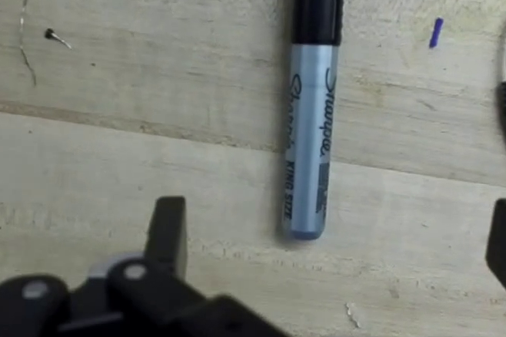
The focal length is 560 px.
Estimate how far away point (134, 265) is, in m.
0.113
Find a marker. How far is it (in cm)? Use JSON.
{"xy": [313, 84], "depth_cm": 24.6}
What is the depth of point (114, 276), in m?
0.112
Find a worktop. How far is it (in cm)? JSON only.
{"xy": [161, 73], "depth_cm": 26.7}
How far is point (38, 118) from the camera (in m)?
0.267
